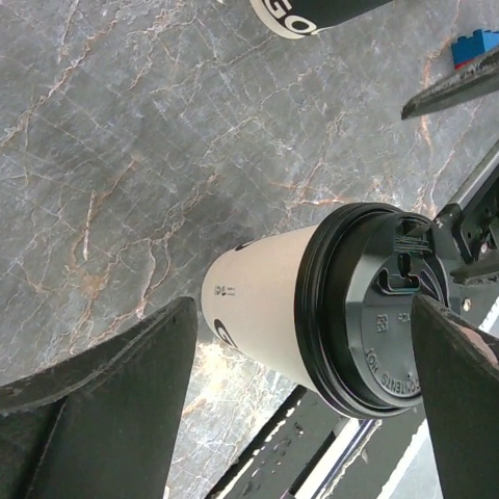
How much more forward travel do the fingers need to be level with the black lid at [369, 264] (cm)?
2.0 centimetres
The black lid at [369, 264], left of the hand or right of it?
right
